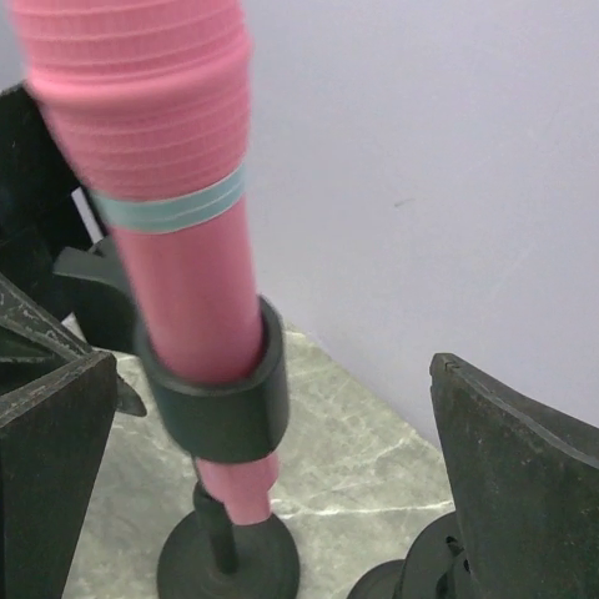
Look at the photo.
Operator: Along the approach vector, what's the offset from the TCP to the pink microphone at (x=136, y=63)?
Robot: Counting only the direction the gripper points, the pink microphone at (x=136, y=63) is ahead of the jaw tips by 0.015 meters.
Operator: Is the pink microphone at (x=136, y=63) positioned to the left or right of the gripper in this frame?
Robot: With the gripper as reference, the pink microphone at (x=136, y=63) sits to the left.
